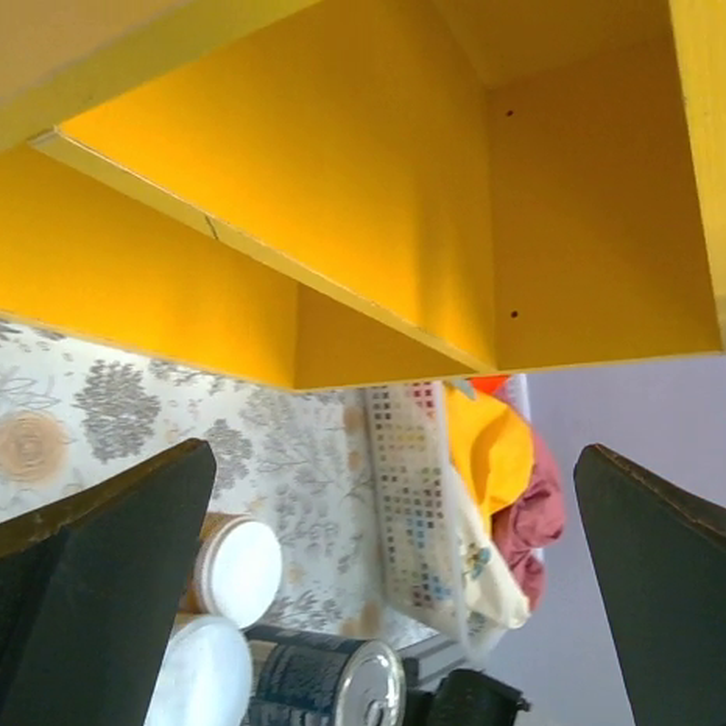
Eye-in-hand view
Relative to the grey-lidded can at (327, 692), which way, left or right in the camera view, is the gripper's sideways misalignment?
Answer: Right
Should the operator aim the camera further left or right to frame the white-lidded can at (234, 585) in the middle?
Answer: Left
